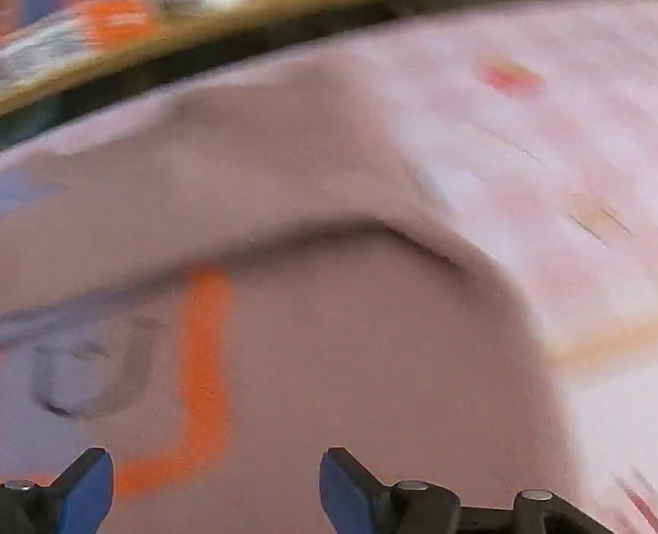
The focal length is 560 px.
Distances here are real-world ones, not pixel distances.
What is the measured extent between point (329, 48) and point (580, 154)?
0.21 metres

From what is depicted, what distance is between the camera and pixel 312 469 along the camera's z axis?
186mm

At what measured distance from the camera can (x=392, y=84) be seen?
0.36m

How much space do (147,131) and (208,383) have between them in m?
0.22

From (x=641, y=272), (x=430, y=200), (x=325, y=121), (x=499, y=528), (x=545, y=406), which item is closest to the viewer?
(x=499, y=528)

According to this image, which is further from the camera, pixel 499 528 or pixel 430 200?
pixel 430 200

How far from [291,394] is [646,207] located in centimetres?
19.4

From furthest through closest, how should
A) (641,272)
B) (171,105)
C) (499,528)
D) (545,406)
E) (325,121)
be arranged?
1. (171,105)
2. (325,121)
3. (641,272)
4. (545,406)
5. (499,528)

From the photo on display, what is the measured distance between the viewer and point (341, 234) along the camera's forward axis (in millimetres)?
262

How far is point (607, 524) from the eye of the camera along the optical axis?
160mm

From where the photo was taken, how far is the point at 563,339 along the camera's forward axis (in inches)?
8.35

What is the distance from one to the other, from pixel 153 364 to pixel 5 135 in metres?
0.43

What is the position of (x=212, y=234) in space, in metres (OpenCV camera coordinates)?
(-0.054, -0.016, 0.261)

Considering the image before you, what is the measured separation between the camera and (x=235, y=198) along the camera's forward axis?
27.4 cm

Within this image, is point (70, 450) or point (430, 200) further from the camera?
point (430, 200)

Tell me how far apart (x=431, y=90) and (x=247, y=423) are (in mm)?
244

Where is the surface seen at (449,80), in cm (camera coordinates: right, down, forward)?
(8.2, -12.2, 35.5)

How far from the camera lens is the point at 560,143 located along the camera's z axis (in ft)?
0.96

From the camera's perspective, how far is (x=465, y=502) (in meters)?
0.17

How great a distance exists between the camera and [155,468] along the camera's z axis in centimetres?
19.6

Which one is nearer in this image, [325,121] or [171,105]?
[325,121]

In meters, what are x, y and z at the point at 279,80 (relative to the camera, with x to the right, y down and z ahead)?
(-0.029, -0.124, 0.366)

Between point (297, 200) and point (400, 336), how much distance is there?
0.08 meters
